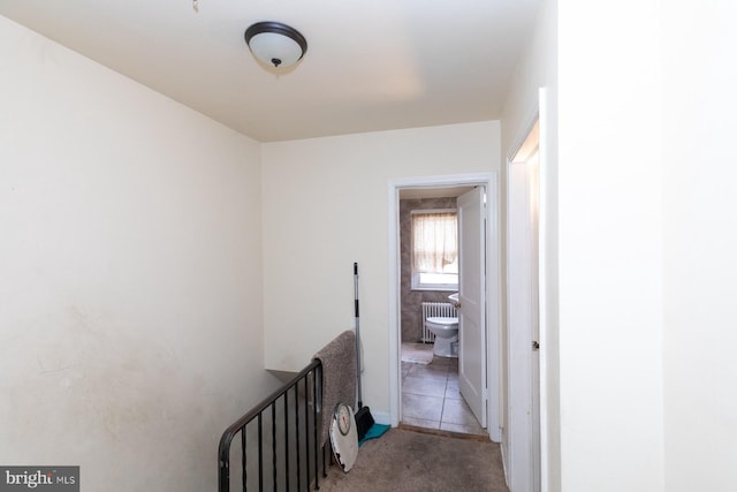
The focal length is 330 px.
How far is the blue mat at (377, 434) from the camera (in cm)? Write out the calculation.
Endpoints: (361, 446), (384, 424)
True size ≈ 26.2 cm
Apparent size = √((384 − 361)² + (446 − 424)²) = 32 px
Depth = focal length × true size / apparent size = 330 × 26.2 / 32 = 270.2 cm
